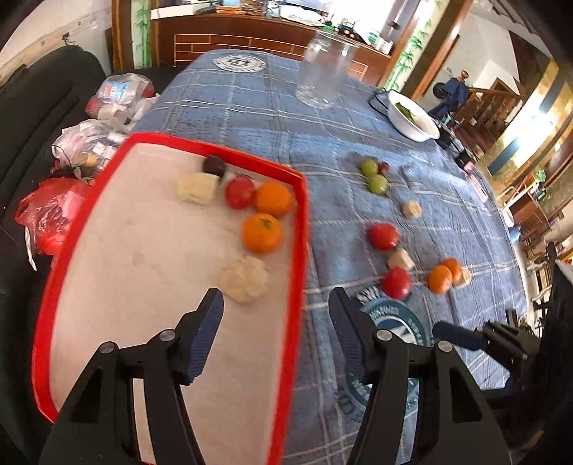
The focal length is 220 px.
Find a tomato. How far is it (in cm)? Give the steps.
Pixel: (239, 192)
Endpoints: (224, 192), (255, 192)
Span in the image = 255 - 224 = 31 px
Real span: about 2.8 cm
Distance from the camera = focal length * real span / span in the image = 220 * 2.8 / 31 = 19.9 cm
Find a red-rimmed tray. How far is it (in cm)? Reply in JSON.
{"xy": [303, 229], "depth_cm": 19.8}
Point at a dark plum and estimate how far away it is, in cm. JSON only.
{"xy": [213, 165], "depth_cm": 20.4}
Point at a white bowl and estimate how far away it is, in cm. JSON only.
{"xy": [411, 116], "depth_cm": 37.8}
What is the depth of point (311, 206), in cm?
24.3
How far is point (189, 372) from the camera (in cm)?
6.1
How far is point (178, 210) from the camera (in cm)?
19.4
